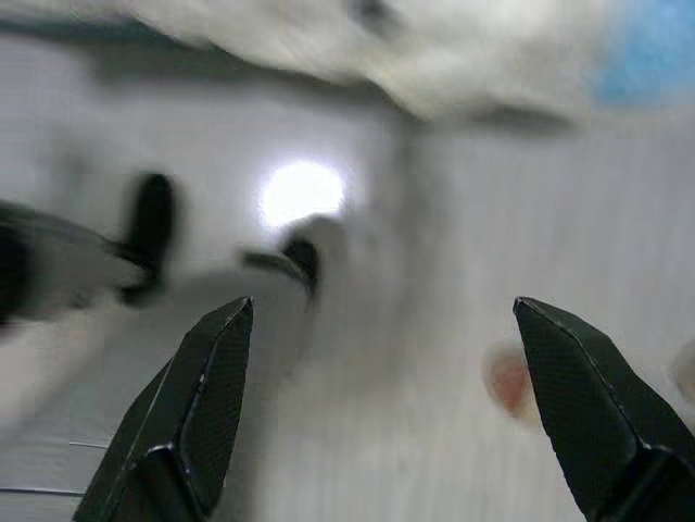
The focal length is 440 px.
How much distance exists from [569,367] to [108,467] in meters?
0.083

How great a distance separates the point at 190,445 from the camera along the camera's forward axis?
72 mm

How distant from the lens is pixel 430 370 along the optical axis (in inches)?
25.78

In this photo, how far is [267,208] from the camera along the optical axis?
0.602 metres

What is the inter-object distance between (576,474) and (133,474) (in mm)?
79

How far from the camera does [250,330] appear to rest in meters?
0.111

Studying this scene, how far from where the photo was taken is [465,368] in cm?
65.2

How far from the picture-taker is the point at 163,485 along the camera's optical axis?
69mm

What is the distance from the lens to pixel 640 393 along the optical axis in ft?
0.243

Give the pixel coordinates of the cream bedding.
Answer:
(358,56)

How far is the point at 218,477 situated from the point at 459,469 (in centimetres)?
69.0

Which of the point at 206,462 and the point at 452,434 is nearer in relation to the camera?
the point at 206,462

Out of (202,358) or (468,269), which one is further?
(468,269)

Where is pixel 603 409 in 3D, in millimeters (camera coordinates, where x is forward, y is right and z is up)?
(75, 44, -26)

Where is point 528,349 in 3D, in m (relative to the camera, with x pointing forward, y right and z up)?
(0.108, 0.044, -0.023)

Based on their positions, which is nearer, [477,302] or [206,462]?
[206,462]

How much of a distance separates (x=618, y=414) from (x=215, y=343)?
2.85 inches

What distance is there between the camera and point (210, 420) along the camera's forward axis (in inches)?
3.14
